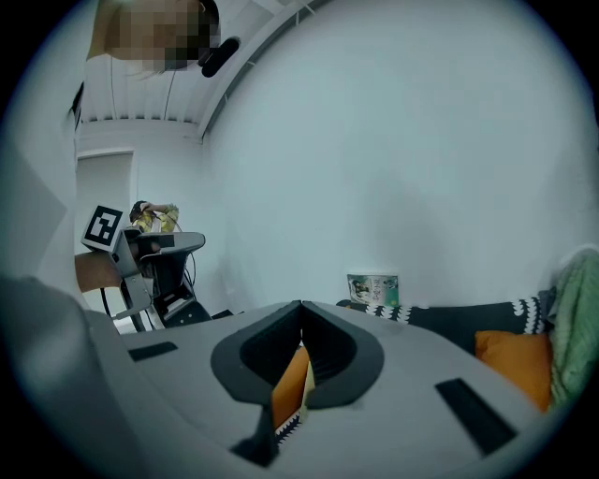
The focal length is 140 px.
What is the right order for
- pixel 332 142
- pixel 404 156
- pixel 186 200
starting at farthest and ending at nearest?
pixel 186 200 > pixel 332 142 > pixel 404 156

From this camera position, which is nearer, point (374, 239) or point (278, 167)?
point (374, 239)

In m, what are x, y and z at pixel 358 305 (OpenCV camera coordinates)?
(0.262, 0.312, 0.570)

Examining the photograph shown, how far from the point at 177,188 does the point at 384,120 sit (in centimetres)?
234.3

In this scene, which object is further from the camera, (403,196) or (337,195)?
(337,195)

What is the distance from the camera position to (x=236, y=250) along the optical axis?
134.1 cm

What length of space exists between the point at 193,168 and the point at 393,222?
2494 millimetres

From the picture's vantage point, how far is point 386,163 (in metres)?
0.439

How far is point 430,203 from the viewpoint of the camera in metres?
0.363

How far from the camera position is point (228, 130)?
4.031 ft

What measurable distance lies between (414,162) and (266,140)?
0.880m

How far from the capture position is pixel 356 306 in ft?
1.875

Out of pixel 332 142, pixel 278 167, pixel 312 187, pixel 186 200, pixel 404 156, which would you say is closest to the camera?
pixel 404 156

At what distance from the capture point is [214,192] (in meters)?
1.570

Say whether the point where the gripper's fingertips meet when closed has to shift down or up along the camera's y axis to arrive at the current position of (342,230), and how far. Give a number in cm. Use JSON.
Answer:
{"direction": "up", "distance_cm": 7.6}

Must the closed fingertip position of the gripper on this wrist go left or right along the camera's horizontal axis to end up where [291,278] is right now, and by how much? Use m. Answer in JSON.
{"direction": "left", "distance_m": 0.050}

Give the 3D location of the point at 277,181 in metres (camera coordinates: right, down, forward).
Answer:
(-0.141, -0.336, 0.828)

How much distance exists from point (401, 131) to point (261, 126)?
0.921 meters

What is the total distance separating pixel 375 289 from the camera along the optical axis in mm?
518

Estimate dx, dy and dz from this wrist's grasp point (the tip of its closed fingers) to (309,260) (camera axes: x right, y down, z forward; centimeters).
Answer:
(5.5, 8.1, 65.2)

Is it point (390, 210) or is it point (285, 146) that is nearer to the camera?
point (390, 210)

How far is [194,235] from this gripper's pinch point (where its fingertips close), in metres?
0.203

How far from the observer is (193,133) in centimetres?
164.1

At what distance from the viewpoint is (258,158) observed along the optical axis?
0.927m

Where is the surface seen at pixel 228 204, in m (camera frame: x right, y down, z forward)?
(-0.725, -0.319, 1.326)

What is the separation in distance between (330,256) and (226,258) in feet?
4.460

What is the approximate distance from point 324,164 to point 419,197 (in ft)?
1.379
